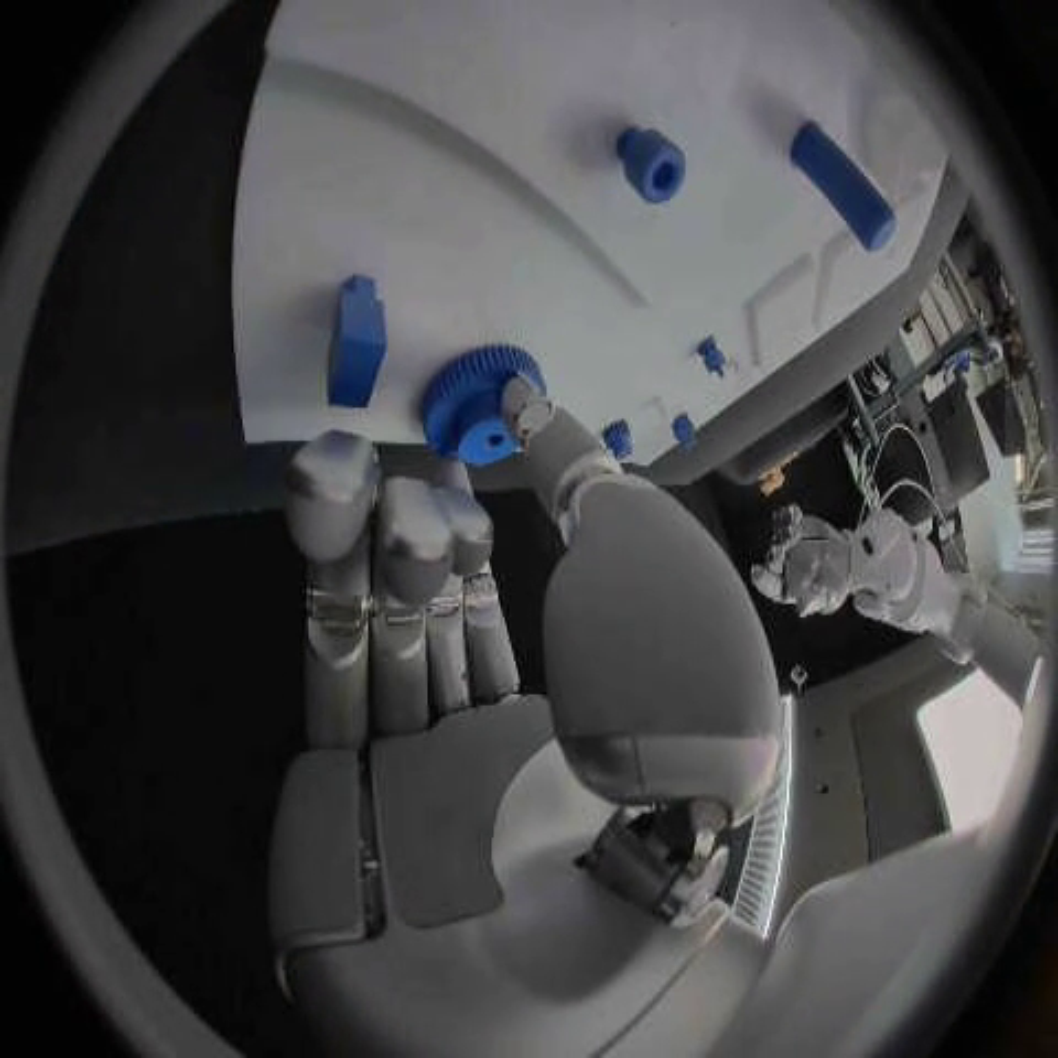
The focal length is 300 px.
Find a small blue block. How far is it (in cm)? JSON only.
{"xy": [353, 340], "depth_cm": 5.8}
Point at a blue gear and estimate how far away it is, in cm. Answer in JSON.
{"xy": [466, 406], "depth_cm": 12.0}
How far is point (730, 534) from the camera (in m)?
2.353
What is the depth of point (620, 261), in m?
0.082
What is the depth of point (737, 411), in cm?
32.1
